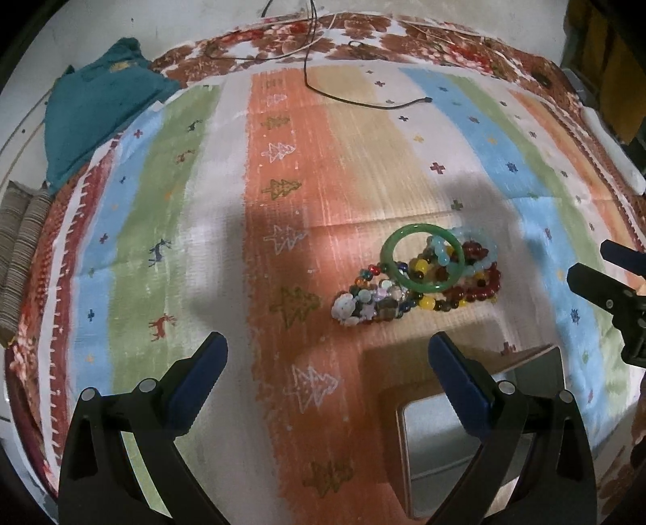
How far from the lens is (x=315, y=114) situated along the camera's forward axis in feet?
1.03

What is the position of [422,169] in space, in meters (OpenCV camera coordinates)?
(0.116, -0.118, 0.272)

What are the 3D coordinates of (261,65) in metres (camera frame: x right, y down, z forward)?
(-0.149, -0.453, 0.407)

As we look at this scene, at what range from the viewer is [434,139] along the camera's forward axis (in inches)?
11.66

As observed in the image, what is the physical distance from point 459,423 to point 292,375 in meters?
0.15

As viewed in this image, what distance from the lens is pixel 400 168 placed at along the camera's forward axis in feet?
0.89

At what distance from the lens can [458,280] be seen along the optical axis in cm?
19.5

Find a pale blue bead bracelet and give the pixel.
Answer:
[480,250]

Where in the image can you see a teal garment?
(96, 105)

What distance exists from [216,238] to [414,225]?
0.662ft

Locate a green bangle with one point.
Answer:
(422, 258)

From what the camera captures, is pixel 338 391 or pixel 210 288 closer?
pixel 338 391

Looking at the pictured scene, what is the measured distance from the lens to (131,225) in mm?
247

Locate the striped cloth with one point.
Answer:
(181, 225)

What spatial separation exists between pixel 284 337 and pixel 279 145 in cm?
23.4

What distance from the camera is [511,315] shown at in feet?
0.66

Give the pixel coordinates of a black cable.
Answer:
(371,106)

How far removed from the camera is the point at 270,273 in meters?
0.22

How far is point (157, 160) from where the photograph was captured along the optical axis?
29.3 centimetres

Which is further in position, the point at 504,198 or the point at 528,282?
the point at 504,198

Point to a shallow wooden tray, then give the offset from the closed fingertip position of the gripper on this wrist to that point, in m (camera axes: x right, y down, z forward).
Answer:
(434,431), offset (0.089, 0.102, 0.029)

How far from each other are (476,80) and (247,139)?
59.8 cm

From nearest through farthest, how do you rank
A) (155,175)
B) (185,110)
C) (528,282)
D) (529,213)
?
(528,282)
(529,213)
(155,175)
(185,110)
